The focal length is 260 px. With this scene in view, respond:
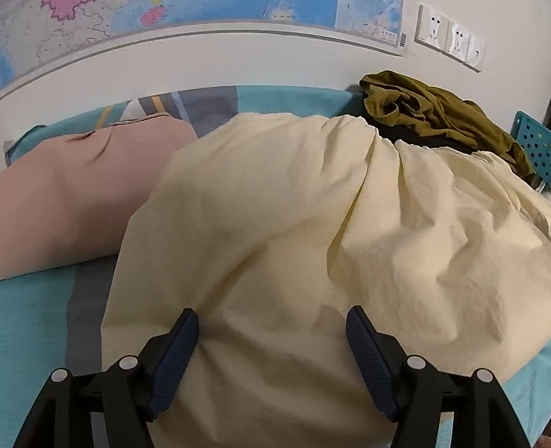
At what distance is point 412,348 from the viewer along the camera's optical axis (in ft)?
0.307

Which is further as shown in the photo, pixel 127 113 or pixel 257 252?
pixel 127 113

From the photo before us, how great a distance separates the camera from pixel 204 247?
12.2 centimetres

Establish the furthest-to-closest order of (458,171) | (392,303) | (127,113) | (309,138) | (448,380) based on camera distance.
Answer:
1. (127,113)
2. (458,171)
3. (309,138)
4. (392,303)
5. (448,380)

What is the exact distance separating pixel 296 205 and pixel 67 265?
0.188 m

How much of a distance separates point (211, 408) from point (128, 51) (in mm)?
417

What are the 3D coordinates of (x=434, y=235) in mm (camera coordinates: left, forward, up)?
(-100, 140, -5)

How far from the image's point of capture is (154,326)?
0.099 m

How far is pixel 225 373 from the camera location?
9.0 centimetres

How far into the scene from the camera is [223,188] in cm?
14.1

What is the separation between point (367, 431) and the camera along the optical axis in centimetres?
7.0

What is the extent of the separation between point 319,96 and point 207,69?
183 millimetres

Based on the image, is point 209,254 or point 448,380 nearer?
point 448,380

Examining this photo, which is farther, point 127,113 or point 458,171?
point 127,113

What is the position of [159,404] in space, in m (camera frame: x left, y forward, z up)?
(0.035, 0.058, -0.054)

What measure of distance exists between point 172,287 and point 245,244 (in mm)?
41

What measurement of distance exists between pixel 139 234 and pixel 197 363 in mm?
72

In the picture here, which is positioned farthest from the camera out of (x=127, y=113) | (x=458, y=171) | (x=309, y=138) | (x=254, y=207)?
(x=127, y=113)

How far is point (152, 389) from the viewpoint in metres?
0.059

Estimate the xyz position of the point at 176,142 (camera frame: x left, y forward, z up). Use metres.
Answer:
(0.093, 0.225, 0.079)

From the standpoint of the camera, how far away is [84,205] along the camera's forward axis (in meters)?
0.141

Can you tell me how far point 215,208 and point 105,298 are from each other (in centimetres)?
10.6

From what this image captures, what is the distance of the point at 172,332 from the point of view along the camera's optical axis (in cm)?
8.6
